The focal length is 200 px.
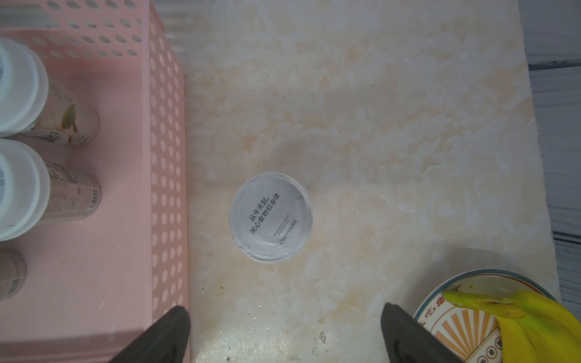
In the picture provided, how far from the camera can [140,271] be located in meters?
0.211

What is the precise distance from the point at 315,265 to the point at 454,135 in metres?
0.222

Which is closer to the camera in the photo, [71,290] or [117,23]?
[117,23]

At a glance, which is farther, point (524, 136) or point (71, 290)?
point (524, 136)

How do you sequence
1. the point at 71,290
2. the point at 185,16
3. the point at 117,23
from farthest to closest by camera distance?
the point at 185,16 → the point at 71,290 → the point at 117,23

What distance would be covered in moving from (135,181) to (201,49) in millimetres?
159

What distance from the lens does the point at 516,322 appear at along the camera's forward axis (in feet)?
0.642

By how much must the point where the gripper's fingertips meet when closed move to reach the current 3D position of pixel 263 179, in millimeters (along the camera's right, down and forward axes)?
(-21, -60, 79)

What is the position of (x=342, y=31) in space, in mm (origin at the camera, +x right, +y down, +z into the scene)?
(68, -184, 249)

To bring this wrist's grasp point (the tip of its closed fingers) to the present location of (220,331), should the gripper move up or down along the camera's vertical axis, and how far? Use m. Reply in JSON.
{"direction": "down", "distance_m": 0.086}

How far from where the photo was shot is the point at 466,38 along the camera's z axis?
0.257 metres

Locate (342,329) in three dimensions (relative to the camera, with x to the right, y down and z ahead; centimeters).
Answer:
(6.0, 14.0, 22.1)

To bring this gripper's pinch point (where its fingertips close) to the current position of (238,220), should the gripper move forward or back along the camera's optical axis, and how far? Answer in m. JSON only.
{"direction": "forward", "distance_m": 0.075}

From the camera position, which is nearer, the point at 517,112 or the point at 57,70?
the point at 57,70

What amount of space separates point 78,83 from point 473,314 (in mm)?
489

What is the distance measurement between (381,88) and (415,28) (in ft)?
0.292

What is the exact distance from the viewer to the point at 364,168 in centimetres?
23.7

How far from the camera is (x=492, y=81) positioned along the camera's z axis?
0.254 meters

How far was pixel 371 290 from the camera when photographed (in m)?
0.225

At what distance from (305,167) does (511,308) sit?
22.0cm

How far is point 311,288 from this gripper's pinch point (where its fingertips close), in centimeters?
13.9

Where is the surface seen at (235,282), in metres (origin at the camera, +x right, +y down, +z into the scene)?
(-0.055, 0.091, 0.218)

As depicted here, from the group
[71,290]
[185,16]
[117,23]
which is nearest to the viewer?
[117,23]

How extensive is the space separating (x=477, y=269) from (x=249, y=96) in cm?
32.2

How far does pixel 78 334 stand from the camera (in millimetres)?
204

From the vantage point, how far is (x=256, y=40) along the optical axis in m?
0.242

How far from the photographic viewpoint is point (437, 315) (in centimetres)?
21.3
